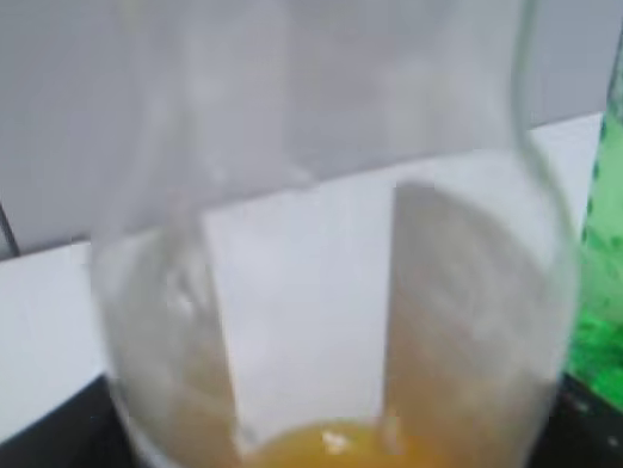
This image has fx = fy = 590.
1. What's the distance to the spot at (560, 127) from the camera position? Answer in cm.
~35.9 centimeters.
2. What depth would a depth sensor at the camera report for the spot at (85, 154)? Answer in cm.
~28.0 centimeters.
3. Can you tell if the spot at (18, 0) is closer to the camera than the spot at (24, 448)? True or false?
False.
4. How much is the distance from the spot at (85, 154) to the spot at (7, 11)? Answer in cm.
~6.9 centimeters.
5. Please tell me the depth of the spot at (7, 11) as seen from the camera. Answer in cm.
~23.5 centimeters.
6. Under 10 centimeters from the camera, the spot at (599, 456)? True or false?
True.
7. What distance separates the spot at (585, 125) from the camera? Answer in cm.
~35.7 centimeters.
